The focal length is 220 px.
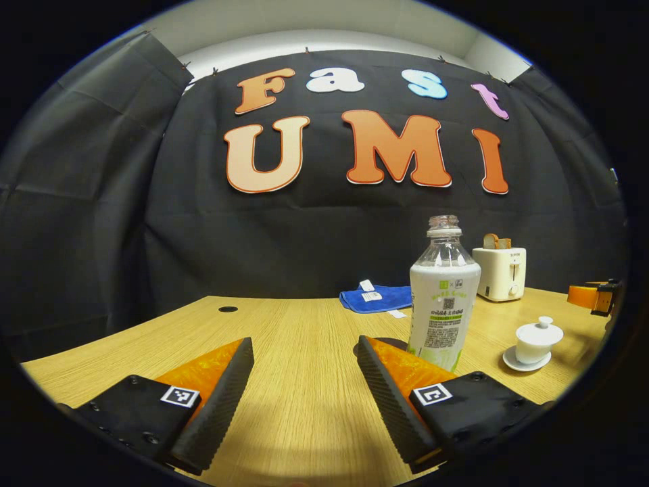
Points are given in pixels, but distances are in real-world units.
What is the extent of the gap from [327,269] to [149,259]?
0.678 metres

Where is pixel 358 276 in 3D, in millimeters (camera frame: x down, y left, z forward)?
(125, -114, 699)

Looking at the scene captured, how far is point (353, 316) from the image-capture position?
0.519 metres

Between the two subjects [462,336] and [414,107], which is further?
[414,107]

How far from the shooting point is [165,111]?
0.590 m

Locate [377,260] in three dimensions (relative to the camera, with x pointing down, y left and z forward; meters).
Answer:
(0.061, -0.175, 0.692)

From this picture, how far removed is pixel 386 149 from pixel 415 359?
0.704m

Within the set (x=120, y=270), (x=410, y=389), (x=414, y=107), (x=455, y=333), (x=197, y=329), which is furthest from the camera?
(x=414, y=107)

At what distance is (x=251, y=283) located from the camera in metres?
0.685

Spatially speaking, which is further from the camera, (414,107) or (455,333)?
(414,107)

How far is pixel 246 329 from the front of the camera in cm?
40.6

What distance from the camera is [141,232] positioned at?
60.2cm

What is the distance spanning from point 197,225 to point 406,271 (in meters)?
0.748

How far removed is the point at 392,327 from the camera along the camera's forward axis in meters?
0.430

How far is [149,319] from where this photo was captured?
1.938ft

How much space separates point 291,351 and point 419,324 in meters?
0.260

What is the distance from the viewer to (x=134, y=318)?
519 mm
